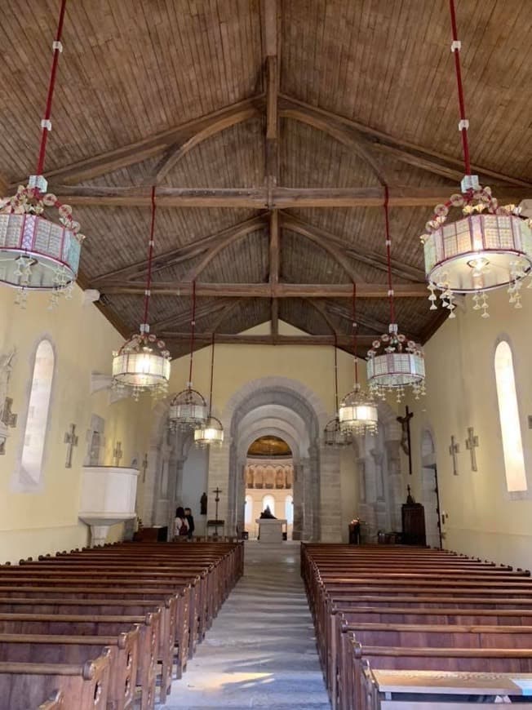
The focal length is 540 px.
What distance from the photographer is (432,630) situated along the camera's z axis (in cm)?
375

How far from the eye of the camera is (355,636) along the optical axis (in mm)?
3748

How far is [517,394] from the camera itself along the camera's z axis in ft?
28.5

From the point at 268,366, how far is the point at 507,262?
12.7 m

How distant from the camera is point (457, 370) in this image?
465 inches

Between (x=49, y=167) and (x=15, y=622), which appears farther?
(x=49, y=167)

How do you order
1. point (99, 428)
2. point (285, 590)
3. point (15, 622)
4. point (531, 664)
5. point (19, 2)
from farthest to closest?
1. point (99, 428)
2. point (285, 590)
3. point (19, 2)
4. point (15, 622)
5. point (531, 664)

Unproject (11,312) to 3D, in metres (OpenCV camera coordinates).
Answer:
(-3.94, -0.66, 8.31)

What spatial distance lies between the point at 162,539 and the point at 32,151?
39.2 feet

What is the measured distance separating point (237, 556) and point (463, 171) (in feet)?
28.8

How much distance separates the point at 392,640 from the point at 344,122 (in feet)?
25.4

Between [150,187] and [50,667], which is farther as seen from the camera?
[150,187]

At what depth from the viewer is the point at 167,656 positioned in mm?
4793

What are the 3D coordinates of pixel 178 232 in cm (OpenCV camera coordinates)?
(-191, -265, 1166)

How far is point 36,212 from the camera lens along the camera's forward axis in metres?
4.85

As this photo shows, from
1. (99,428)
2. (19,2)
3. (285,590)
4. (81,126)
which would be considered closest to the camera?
(19,2)

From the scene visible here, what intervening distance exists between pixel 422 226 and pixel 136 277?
20.6 ft

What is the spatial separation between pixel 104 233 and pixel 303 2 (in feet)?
17.9

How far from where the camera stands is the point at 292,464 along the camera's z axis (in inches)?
1146

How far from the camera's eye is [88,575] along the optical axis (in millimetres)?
6461

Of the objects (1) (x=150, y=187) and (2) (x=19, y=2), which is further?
(1) (x=150, y=187)

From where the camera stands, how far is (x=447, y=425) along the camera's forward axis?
12.5 metres

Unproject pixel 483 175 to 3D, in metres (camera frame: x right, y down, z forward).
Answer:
(3.37, -2.77, 8.30)
